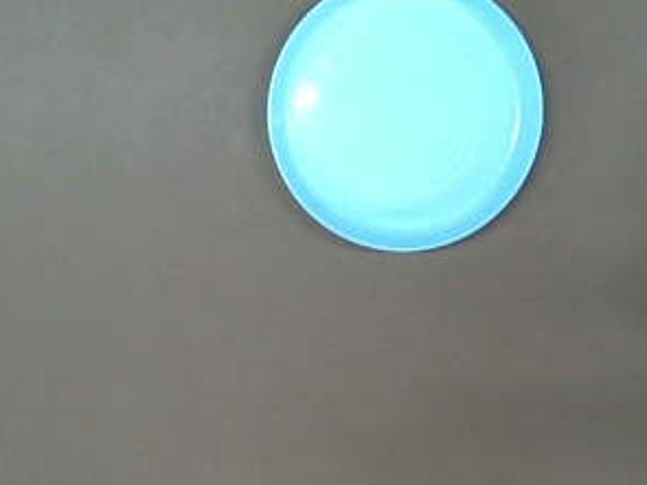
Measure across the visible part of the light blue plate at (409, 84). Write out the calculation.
Physical span ~ 18.5 cm
Edge pixels: (268, 111), (542, 111)
Span in pixels = 542 - 268 = 274 px
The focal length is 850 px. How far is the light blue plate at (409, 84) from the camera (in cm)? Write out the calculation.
Distance from the camera = focal length * physical span / span in pixels = 850 * 18.5 / 274 = 57.4 cm
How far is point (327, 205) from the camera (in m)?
0.59
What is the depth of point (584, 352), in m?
0.61
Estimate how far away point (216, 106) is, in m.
0.59
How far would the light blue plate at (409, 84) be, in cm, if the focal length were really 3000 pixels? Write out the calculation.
Distance from the camera = focal length * physical span / span in pixels = 3000 * 18.5 / 274 = 202.6 cm
